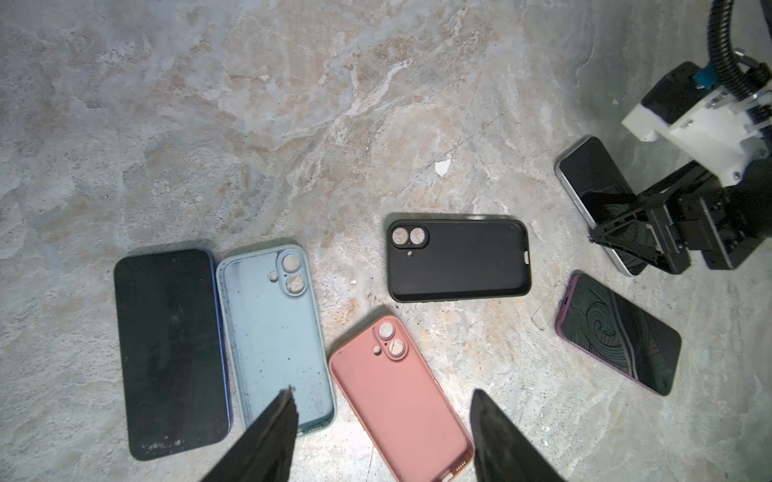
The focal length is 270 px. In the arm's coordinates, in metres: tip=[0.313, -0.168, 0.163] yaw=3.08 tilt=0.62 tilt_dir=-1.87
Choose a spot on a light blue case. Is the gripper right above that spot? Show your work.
Light blue case: pixel (272, 318)
Going straight down, the gripper lands at: (350, 331)
Gap right in the image ≈ -0.068 m
Gap up in the image ≈ 0.013 m
Image right, in the arm's axes = (cos(yaw), sin(yaw)) = (cos(3.08), sin(3.08)) = (-0.998, 0.062)
Image up, in the arm's axes = (-sin(yaw), cos(yaw)) = (-0.062, -0.998)
Move = gap right · image right + gap up · image up = -0.068 · (-0.998, 0.062) + 0.013 · (-0.062, -0.998) = (0.067, -0.017) m
Goal = tip + move = (0.313, -0.168) + (0.067, -0.017) = (0.380, -0.185) m
Length of the move = √(0.067² + (-0.017)²) = 0.069 m
Lined up (within 0.02 m)? 0.069 ≥ 0.02, so no
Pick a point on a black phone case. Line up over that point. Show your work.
Black phone case: pixel (470, 260)
Going straight down, the gripper lands at: (350, 331)
Gap right in the image ≈ 0.121 m
Gap up in the image ≈ 0.062 m
Image right, in the arm's axes = (cos(yaw), sin(yaw)) = (cos(3.08), sin(3.08)) = (-0.998, 0.062)
Image up, in the arm's axes = (-sin(yaw), cos(yaw)) = (-0.062, -0.998)
Move = gap right · image right + gap up · image up = 0.121 · (-0.998, 0.062) + 0.062 · (-0.062, -0.998) = (-0.125, -0.054) m
Goal = tip + move = (0.313, -0.168) + (-0.125, -0.054) = (0.188, -0.222) m
Length of the move = √((-0.125)² + (-0.054)²) = 0.136 m
Already lined up (within 0.02 m)? 0.136 ≥ 0.02, so no
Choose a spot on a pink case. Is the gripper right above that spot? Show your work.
Pink case: pixel (392, 392)
Going straight down, the gripper lands at: (350, 331)
Gap right in the image ≈ 0.038 m
Gap up in the image ≈ -0.053 m
Image right, in the arm's axes = (cos(yaw), sin(yaw)) = (cos(3.08), sin(3.08)) = (-0.998, 0.062)
Image up, in the arm's axes = (-sin(yaw), cos(yaw)) = (-0.062, -0.998)
Move = gap right · image right + gap up · image up = 0.038 · (-0.998, 0.062) + (-0.053) · (-0.062, -0.998) = (-0.035, 0.055) m
Goal = tip + move = (0.313, -0.168) + (-0.035, 0.055) = (0.278, -0.113) m
Length of the move = √((-0.035)² + 0.055²) = 0.065 m
Lined up (within 0.02 m)? 0.065 ≥ 0.02, so no
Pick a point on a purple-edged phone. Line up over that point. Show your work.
Purple-edged phone: pixel (601, 322)
Going straight down, the gripper lands at: (350, 331)
Gap right in the image ≈ 0.268 m
Gap up in the image ≈ -0.001 m
Image right, in the arm's axes = (cos(yaw), sin(yaw)) = (cos(3.08), sin(3.08)) = (-0.998, 0.062)
Image up, in the arm's axes = (-sin(yaw), cos(yaw)) = (-0.062, -0.998)
Move = gap right · image right + gap up · image up = 0.268 · (-0.998, 0.062) + (-0.001) · (-0.062, -0.998) = (-0.267, 0.018) m
Goal = tip + move = (0.313, -0.168) + (-0.267, 0.018) = (0.046, -0.150) m
Length of the move = √((-0.267)² + 0.018²) = 0.268 m
Already lined up (within 0.02 m)? 0.268 ≥ 0.02, so no
